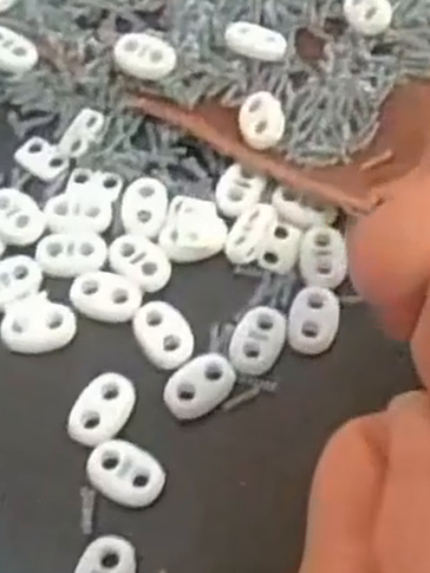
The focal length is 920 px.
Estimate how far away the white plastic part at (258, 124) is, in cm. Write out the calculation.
Opposite edges: (262, 91), (262, 151)
Physical span ≈ 2.1 cm
Span in pixels = 151 - 91 = 60 px
Distance = focal length * physical span / span in pixels = 920 * 2.1 / 60 = 32.2 cm
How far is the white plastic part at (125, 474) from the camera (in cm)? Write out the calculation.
Opposite edges: (88, 456), (162, 493)
Physical span ≈ 2.3 cm
Span in pixels = sqrt((162 - 88)^2 + (493 - 456)^2) = 83 px
Distance = focal length * physical span / span in pixels = 920 * 2.3 / 83 = 25.5 cm
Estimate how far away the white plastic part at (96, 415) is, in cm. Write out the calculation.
Opposite edges: (123, 376), (80, 445)
Physical span ≈ 2.4 cm
Span in pixels = sqrt((123 - 80)^2 + (445 - 376)^2) = 81 px
Distance = focal length * physical span / span in pixels = 920 * 2.4 / 81 = 27.3 cm
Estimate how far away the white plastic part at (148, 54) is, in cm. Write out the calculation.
Opposite edges: (112, 56), (176, 56)
Physical span ≈ 2.3 cm
Span in pixels = 176 - 112 = 64 px
Distance = focal length * physical span / span in pixels = 920 * 2.3 / 64 = 33.1 cm
